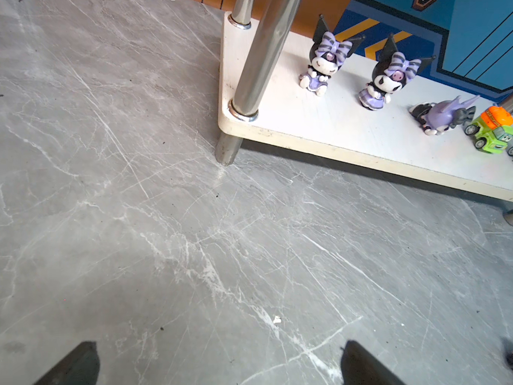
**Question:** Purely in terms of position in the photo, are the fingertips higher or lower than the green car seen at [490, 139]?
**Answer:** lower

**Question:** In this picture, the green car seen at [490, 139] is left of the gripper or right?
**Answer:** right

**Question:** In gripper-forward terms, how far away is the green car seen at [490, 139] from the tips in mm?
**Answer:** 258

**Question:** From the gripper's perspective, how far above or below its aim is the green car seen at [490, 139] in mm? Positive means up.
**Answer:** 21

